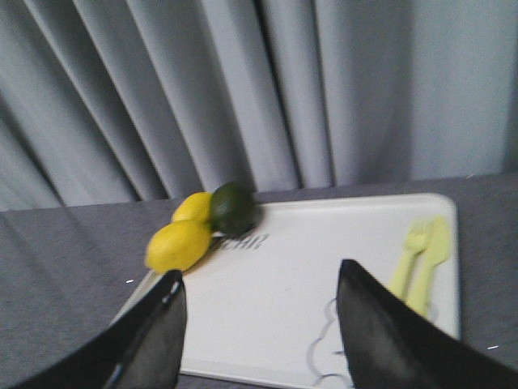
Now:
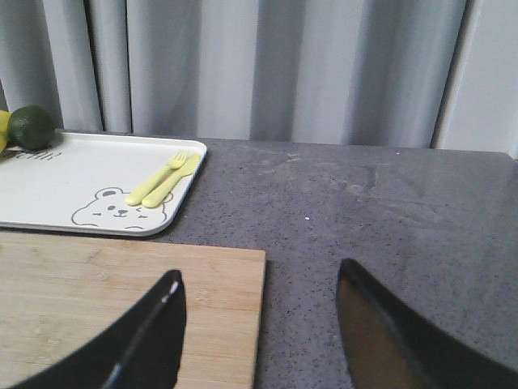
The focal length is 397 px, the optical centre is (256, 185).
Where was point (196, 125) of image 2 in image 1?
[411, 157]
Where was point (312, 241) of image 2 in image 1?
out of view
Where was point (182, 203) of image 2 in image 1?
[461, 325]
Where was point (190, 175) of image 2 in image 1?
[447, 261]
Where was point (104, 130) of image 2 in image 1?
[303, 186]
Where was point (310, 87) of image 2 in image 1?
out of view
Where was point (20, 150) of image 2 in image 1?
[224, 236]
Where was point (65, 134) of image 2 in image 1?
[265, 207]
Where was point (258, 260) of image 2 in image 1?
out of view
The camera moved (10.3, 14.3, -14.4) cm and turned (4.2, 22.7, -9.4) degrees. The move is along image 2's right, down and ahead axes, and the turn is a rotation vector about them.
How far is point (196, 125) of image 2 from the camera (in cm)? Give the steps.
In image 1: (411, 157)
Lens distortion: small
With the camera's turn undone = (411, 157) rotated by (-4.2, -22.7, 9.4) degrees = (247, 199)
Shift in y = 199 - 125 = 74 px
Pixels from centre = 199 - 185 = 14 px
Depth = (focal length × move down - pixels from centre × move ahead) / shift = (397 × 14.3 - 14 × (-14.4)) / 74 = (5677.1 - (-201.6)) / 74 = 5878.7 / 74 = 79.4 cm
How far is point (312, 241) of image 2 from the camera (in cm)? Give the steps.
In image 1: out of view, so can't triangulate
Depth ≈ 46.4 cm
